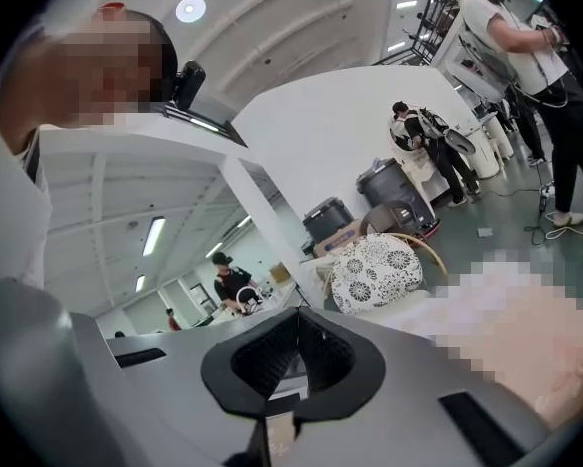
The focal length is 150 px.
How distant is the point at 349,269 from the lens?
0.68 m

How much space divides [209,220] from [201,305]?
141.62 inches

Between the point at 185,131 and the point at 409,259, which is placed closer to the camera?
the point at 409,259

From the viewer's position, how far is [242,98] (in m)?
4.29

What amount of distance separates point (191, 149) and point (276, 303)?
5.919ft

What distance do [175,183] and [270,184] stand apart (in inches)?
107.02

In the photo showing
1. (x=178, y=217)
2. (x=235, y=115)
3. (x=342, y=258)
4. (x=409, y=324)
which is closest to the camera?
(x=409, y=324)

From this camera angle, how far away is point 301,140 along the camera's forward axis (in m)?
2.35

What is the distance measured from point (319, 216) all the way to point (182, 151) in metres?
1.68

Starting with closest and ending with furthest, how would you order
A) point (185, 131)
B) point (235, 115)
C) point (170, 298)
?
point (185, 131)
point (235, 115)
point (170, 298)

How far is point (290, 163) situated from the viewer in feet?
8.24

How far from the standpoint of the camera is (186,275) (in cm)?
517.5

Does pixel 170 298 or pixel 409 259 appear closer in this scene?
pixel 409 259

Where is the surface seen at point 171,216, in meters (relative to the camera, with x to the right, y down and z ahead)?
(-2.305, -0.329, 2.468)

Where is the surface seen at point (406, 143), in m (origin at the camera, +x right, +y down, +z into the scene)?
(1.789, -1.417, 1.806)

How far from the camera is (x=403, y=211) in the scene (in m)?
1.44

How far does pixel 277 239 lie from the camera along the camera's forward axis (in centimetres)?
185.0

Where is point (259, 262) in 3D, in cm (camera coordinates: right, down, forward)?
(-128.7, 116.6, 594.2)

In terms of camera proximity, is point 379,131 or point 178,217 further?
point 178,217

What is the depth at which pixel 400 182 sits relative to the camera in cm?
140.2

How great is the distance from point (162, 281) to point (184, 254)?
1.56 meters

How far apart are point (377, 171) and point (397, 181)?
255 mm

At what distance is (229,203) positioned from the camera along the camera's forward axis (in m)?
3.73
